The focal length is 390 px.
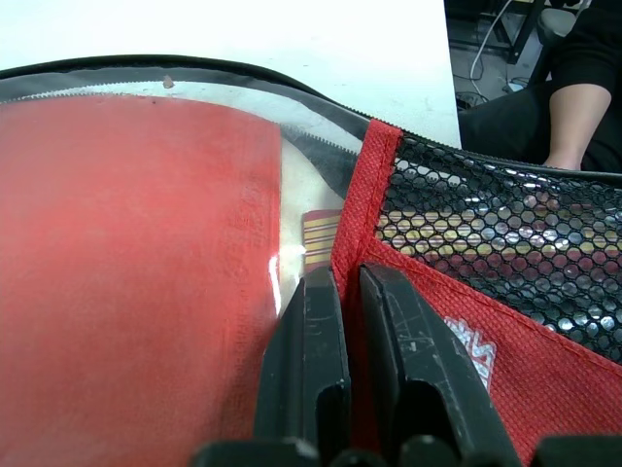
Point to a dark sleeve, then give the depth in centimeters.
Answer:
[589, 56], 60.1 centimeters

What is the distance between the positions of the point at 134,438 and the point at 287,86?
125mm

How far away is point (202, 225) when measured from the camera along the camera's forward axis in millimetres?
104

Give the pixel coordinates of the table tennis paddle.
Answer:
[137, 273]

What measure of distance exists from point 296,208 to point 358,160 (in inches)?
0.95

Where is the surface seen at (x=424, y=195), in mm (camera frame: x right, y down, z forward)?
(33, -12, 114)

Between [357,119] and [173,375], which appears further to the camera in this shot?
[357,119]

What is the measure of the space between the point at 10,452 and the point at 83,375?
0.017 meters

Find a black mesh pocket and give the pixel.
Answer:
[486, 219]

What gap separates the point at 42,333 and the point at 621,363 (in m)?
0.141

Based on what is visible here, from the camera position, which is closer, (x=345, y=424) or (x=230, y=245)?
(x=345, y=424)

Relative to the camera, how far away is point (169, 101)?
13.6 cm

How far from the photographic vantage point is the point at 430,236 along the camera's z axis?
0.357ft

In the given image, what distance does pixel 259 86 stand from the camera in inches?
5.83

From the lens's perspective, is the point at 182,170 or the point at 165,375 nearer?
the point at 165,375

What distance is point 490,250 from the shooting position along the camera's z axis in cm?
10.8

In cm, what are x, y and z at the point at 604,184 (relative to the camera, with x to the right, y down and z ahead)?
(9.1, -1.6, 11.8)

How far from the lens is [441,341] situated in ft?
0.218

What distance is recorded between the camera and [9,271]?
0.301 ft

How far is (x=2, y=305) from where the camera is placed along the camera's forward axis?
0.286ft
